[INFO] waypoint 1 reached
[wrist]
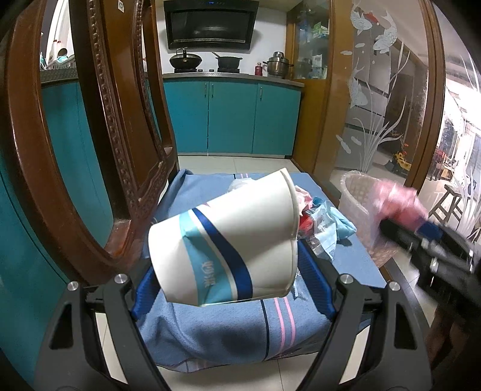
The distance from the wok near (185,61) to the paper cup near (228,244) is 179 cm.
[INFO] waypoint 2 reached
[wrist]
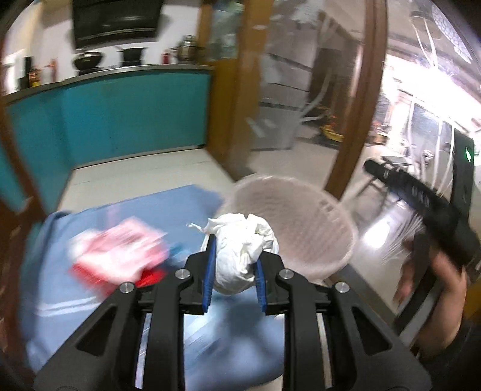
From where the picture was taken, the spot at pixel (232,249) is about 10 cm away.
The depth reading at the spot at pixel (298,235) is 48 cm.
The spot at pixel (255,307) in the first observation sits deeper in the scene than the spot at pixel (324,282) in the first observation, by 14 cm.
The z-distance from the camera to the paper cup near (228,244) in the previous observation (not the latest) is 8 cm.
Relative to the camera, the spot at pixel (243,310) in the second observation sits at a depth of 23 cm.
